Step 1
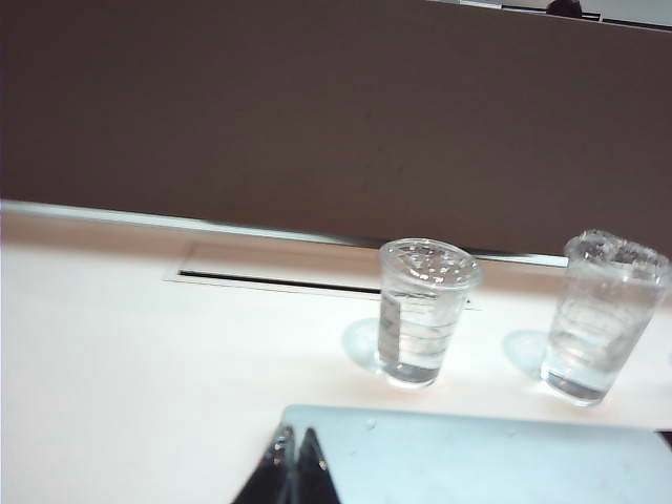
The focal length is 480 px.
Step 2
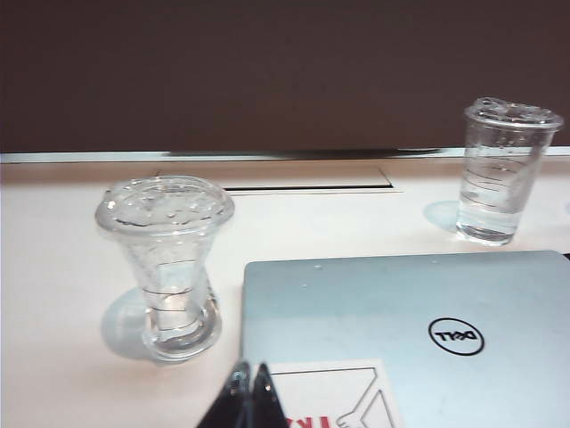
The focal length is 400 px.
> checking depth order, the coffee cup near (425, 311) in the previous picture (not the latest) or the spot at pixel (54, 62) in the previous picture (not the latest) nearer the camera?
the coffee cup near (425, 311) in the previous picture (not the latest)
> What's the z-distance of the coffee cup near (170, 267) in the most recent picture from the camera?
10.5 inches
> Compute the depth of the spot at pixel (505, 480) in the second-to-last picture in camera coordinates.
14.2 inches
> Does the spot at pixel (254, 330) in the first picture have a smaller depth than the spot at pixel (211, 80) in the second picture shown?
yep
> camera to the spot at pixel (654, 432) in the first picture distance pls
16.8 inches
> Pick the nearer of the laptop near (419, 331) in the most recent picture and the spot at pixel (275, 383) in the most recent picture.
the spot at pixel (275, 383) in the most recent picture
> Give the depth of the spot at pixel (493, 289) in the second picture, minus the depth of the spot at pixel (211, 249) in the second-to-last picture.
-12.1 inches
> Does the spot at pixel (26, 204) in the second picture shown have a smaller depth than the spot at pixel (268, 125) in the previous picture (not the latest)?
yep
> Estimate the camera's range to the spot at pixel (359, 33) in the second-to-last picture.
23.8 inches
